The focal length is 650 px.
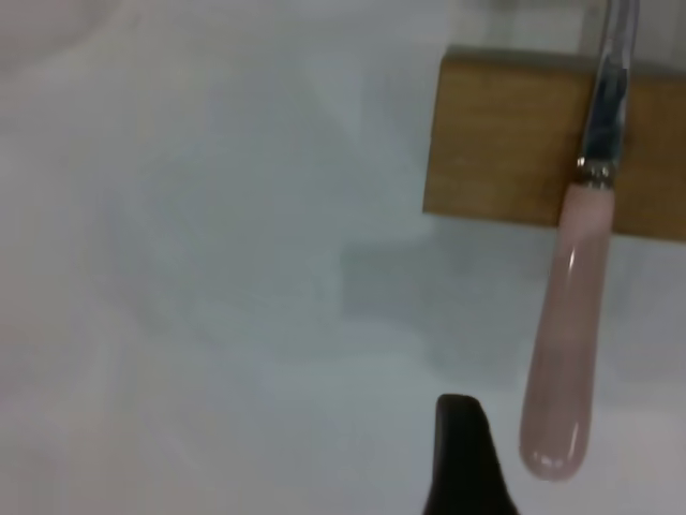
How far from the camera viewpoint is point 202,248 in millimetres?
203

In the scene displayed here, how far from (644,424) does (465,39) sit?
0.398 feet

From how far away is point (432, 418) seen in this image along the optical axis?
0.205 metres

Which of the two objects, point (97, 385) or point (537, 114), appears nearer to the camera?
point (537, 114)

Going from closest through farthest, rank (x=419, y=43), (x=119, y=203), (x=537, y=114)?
1. (x=537, y=114)
2. (x=419, y=43)
3. (x=119, y=203)

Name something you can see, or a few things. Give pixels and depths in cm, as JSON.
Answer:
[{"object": "pink spoon", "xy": [567, 343], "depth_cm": 13.9}]

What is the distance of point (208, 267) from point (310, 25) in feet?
0.258

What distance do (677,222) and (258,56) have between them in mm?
115

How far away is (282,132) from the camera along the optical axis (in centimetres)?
18.8

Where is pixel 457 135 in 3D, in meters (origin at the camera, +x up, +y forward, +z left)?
(0.029, 0.149, -0.027)

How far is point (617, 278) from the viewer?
0.181m

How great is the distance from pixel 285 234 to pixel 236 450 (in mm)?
79

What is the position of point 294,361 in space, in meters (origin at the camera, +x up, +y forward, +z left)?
(-0.031, 0.208, 0.014)

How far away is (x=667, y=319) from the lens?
7.16 inches

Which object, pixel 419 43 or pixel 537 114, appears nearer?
pixel 537 114

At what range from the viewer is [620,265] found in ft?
0.591

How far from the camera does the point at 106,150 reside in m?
0.200

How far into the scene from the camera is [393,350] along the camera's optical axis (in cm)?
20.1
